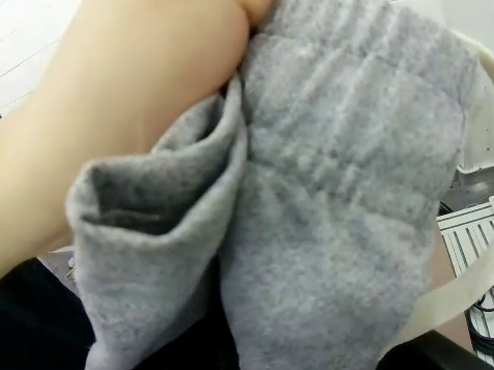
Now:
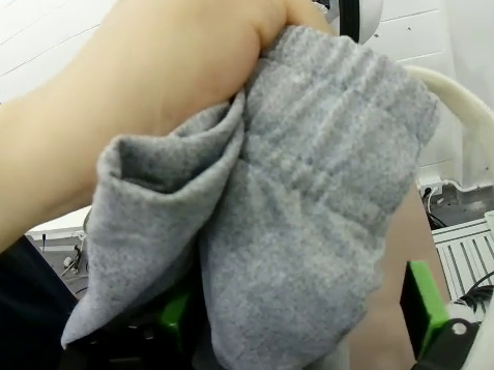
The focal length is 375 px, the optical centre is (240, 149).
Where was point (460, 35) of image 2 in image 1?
[456, 17]
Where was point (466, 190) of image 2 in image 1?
[468, 171]
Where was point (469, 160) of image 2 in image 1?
[470, 142]
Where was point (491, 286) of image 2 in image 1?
out of view
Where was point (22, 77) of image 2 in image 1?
[16, 79]
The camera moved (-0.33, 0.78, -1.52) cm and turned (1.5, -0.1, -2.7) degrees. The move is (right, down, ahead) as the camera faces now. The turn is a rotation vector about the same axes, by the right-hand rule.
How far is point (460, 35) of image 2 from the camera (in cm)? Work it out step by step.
In image 1: (456, 17)
Lens distortion: too large to triangulate
Depth ≈ 147.7 cm
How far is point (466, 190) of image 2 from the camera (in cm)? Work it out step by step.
In image 1: (468, 171)
Lens distortion: too large to triangulate
Depth ≈ 164.8 cm
